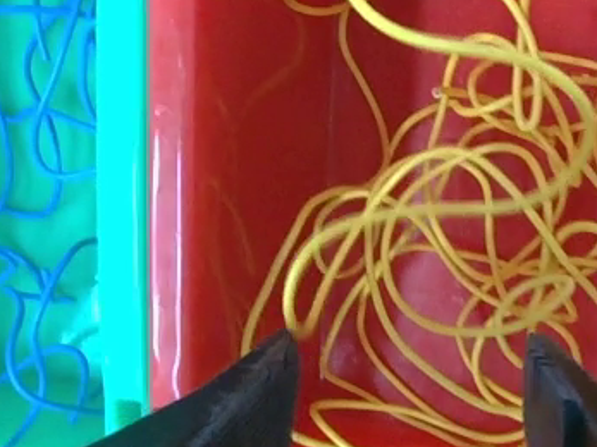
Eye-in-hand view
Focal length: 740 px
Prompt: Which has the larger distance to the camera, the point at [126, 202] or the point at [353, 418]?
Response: the point at [353, 418]

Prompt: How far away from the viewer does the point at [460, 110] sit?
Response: ~193 mm

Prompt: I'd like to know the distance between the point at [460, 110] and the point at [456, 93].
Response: ~5 mm

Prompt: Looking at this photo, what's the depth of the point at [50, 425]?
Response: ~226 mm

